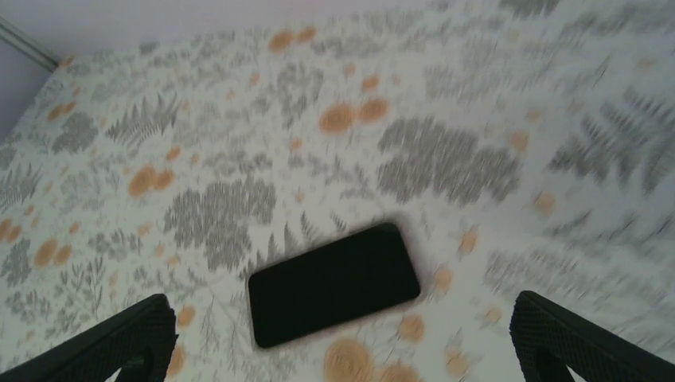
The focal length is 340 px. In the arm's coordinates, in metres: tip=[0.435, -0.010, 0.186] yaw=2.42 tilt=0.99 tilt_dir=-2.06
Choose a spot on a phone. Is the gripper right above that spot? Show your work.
Phone: at (350, 278)
Going straight down, the gripper lands at: (432, 357)
Gap right in the picture ≈ -0.057 m
Gap up in the picture ≈ 0.058 m
Picture right, in the arm's axes = (cos(yaw), sin(yaw)) = (cos(2.42), sin(2.42)) = (-0.751, 0.661)
Picture up, in the arm's axes = (-sin(yaw), cos(yaw)) = (-0.661, -0.751)
Move = gap right × picture right + gap up × picture up = -0.057 × (-0.751, 0.661) + 0.058 × (-0.661, -0.751) = (0.004, -0.081) m
Goal = tip + move = (0.435, -0.010) + (0.004, -0.081) = (0.439, -0.091) m
Distance to move = √(0.004² + (-0.081)²) = 0.081 m
Lined up (within 0.02 m)? 0.081 ≥ 0.02, so no
